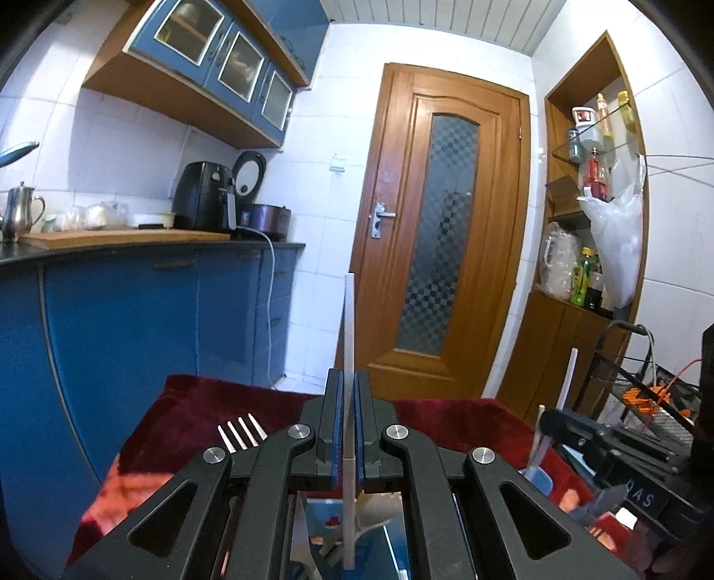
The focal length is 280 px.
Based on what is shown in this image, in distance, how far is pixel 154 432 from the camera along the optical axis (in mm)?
239

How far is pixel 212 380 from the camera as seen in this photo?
38.3 cm

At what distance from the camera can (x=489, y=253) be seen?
4.125 feet

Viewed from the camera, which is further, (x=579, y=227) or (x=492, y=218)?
(x=492, y=218)

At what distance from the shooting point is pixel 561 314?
82.3cm

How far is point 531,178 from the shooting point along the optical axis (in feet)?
3.704

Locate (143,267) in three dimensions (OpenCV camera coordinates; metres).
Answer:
(-0.461, -0.085, 0.480)

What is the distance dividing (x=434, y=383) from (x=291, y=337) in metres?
0.842

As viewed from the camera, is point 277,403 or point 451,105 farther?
point 451,105

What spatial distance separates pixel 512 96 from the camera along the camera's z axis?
40.51 inches

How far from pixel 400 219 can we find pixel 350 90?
827 mm

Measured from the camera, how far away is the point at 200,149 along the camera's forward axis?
1.063m

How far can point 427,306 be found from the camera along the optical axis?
53.93 inches

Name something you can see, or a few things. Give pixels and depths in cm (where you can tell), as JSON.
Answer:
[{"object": "pale chopstick", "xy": [349, 339], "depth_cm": 13.7}, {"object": "blue bin", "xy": [393, 542]}]

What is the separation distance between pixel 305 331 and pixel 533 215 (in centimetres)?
141.1

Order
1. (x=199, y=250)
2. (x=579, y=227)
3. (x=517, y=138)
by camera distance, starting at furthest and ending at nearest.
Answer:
1. (x=517, y=138)
2. (x=579, y=227)
3. (x=199, y=250)

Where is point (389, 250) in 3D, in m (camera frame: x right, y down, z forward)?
(0.191, -0.267, 1.336)

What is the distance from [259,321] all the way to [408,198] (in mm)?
908
